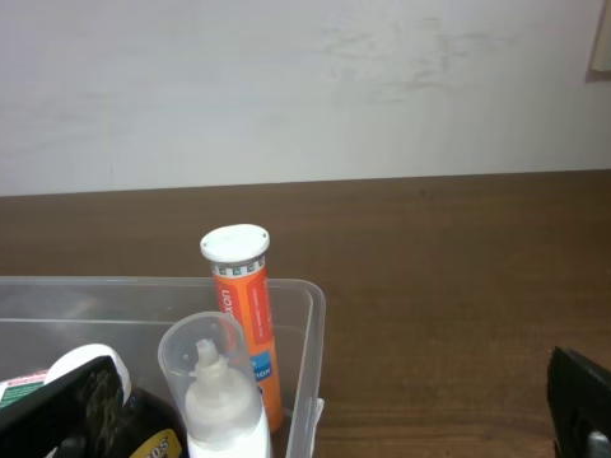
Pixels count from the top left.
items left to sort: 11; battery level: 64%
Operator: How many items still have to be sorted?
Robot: 11 items
Operator: The surface at column 437, row 233 — depth? Roughly is fine.
Robot: 47cm
Operator: Tell which is farther away: the surface at column 7, row 400 or the white bottle at column 217, row 395.
Robot: The surface at column 7, row 400
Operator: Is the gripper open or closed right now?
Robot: It is open.
Operator: Would you say the container at column 311, row 317 lies more than 12cm from where the camera is? Yes or no?
Robot: Yes
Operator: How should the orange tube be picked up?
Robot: Grip it gently around its upper part, just below the cap, and lift it straight up so it clears the things beside it.
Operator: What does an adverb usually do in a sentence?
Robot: It describes a verb, an adjective or another adverb, often telling how, when or where something happens.
Operator: The surface at column 293, row 300 nearer to the lens than the surface at column 429, row 153? Yes or no?
Robot: Yes
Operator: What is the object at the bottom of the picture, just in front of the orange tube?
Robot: It is a white squeeze bottle with a pointed nozzle under a clear cap.
